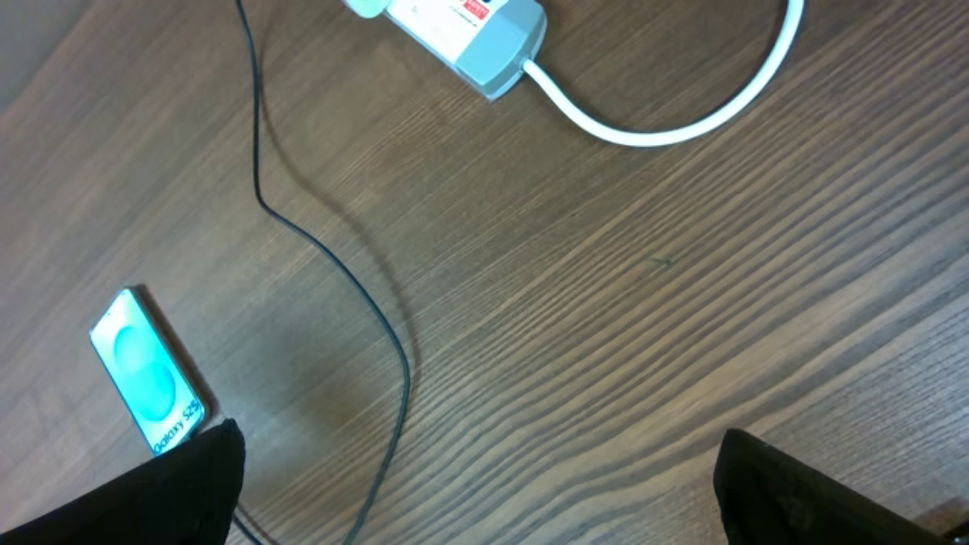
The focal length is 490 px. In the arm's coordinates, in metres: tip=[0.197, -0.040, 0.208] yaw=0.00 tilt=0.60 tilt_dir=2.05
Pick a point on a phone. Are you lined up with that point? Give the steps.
Phone: at (159, 395)
Where the gripper would land if lowered vertically: (589, 361)
Offset right in the picture ≈ -0.353 m
Offset up in the picture ≈ -0.041 m
Picture right, in the arm's axes = (cos(yaw), sin(yaw)) = (cos(0.00), sin(0.00)) = (1.000, 0.000)
Picture up, in the arm's axes = (-sin(yaw), cos(yaw)) = (0.000, 1.000)
Move = offset right × picture right + offset up × picture up = -0.353 × (1.000, 0.000) + (-0.041) × (0.000, 1.000) = (-0.353, -0.041) m
Target = tip + move = (0.197, -0.040) + (-0.353, -0.041) = (-0.156, -0.081) m
Length of the move = √((-0.353)² + (-0.041)²) = 0.355 m
Lined up (within 0.02 m)? 0.355 ≥ 0.02, so no
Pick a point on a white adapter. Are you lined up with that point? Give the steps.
White adapter: at (482, 35)
Where the gripper would land if lowered vertically: (589, 361)
Offset right in the picture ≈ -0.063 m
Offset up in the picture ≈ 0.211 m
Picture right, in the arm's axes = (cos(yaw), sin(yaw)) = (cos(0.00), sin(0.00)) = (1.000, 0.000)
Picture up, in the arm's axes = (-sin(yaw), cos(yaw)) = (0.000, 1.000)
Move = offset right × picture right + offset up × picture up = -0.063 × (1.000, 0.000) + 0.211 × (0.000, 1.000) = (-0.063, 0.211) m
Target = tip + move = (0.197, -0.040) + (-0.063, 0.211) = (0.134, 0.171) m
Length of the move = √((-0.063)² + 0.211²) = 0.220 m
Lined up (within 0.02 m)? 0.220 ≥ 0.02, so no
